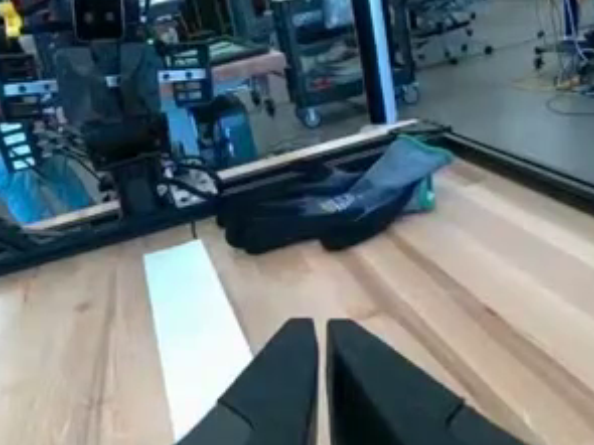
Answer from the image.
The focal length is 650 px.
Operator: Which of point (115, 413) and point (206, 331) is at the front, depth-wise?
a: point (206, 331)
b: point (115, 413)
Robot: b
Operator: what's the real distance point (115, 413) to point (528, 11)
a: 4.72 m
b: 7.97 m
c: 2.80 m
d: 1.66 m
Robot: a
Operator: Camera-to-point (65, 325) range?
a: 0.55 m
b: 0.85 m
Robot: a
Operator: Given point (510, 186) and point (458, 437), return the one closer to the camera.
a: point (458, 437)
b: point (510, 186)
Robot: a
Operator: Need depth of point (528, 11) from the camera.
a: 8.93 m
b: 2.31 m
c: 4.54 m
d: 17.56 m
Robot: c
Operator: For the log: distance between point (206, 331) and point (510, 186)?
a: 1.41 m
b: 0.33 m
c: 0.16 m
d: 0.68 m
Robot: b
